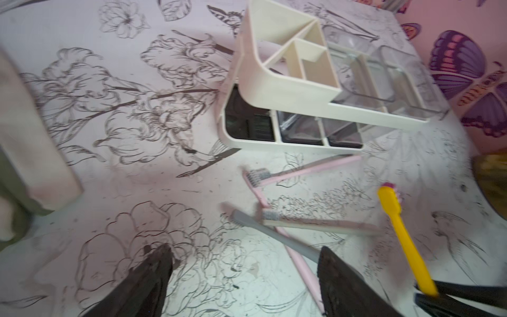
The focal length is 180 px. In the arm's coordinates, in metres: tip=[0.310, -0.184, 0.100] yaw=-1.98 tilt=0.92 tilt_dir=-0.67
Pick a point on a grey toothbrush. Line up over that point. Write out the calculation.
Grey toothbrush: pixel (242, 218)
Where the gripper would land: (216, 247)
Offset right in the image ~ 0.025 m
Offset up in the image ~ 0.025 m
Image right, in the arm's axes = (cos(yaw), sin(yaw)) = (cos(-1.98), sin(-1.98)) = (-0.398, -0.917)
Image up, in the arm's axes = (-sin(yaw), cos(yaw)) = (0.917, -0.398)
Move = offset right * image right + offset up * image up = 0.025 * (-0.398, -0.917) + 0.025 * (0.917, -0.398) = (0.013, -0.033) m
New position = tip + move = (0.310, -0.184) + (0.013, -0.033) = (0.323, -0.217) m
Distance to move = sqrt(0.013**2 + (-0.033)**2) = 0.035 m
Lined up before the move (within 0.02 m)? 0.035 >= 0.02, so no
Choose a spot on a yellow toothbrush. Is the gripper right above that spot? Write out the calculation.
Yellow toothbrush: pixel (386, 193)
Where the gripper would land: (216, 247)
Offset right in the image ~ 0.139 m
Offset up in the image ~ 0.042 m
Image right, in the arm's axes = (cos(yaw), sin(yaw)) = (cos(-1.98), sin(-1.98)) = (-0.398, -0.917)
Image up, in the arm's axes = (-sin(yaw), cos(yaw)) = (0.917, -0.398)
Move = offset right * image right + offset up * image up = 0.139 * (-0.398, -0.917) + 0.042 * (0.917, -0.398) = (-0.017, -0.144) m
New position = tip + move = (0.310, -0.184) + (-0.017, -0.144) = (0.293, -0.328) m
Distance to move = sqrt((-0.017)**2 + (-0.144)**2) = 0.145 m
Lined up (within 0.02 m)? 0.145 >= 0.02, so no
